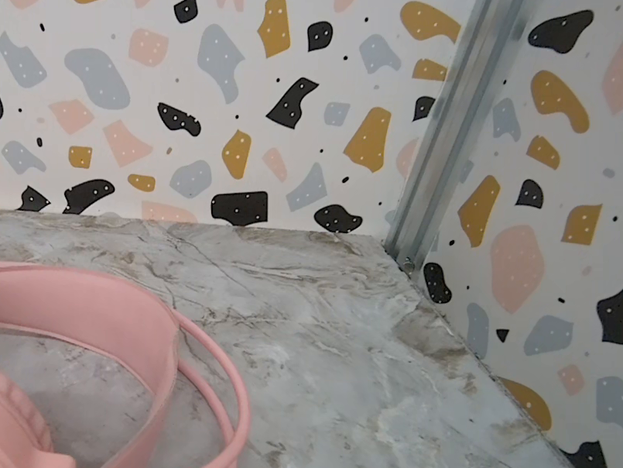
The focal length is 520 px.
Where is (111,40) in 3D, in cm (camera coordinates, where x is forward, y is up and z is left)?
(42.7, 15.1, 16.4)

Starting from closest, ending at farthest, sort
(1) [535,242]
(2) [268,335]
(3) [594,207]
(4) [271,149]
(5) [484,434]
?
(5) [484,434] → (2) [268,335] → (3) [594,207] → (1) [535,242] → (4) [271,149]

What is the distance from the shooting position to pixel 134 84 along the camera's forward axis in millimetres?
446

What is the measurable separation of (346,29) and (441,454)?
1.079 ft

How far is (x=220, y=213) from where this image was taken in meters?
0.521

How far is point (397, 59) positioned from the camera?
51.8 centimetres

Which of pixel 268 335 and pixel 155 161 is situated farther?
pixel 155 161

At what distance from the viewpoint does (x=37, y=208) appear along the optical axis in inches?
17.92

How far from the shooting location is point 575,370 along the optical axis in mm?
426

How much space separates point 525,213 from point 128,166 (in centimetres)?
32.3

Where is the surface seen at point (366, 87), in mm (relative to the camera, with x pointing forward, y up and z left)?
(519, 116, -38)

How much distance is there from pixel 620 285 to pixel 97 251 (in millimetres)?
350

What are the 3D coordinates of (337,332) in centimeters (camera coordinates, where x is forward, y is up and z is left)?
(38.4, -6.5, -1.5)

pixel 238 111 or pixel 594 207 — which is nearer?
pixel 594 207

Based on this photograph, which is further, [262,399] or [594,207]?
[594,207]

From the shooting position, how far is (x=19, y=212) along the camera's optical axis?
412mm

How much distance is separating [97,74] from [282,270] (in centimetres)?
21.9

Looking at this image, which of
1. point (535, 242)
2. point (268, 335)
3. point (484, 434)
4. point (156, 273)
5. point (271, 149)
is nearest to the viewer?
point (484, 434)

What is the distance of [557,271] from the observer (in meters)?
0.452

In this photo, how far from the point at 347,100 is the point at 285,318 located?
0.716 ft

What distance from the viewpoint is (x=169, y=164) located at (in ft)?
1.589

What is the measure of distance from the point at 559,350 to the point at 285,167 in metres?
0.253

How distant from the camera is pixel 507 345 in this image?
479 mm
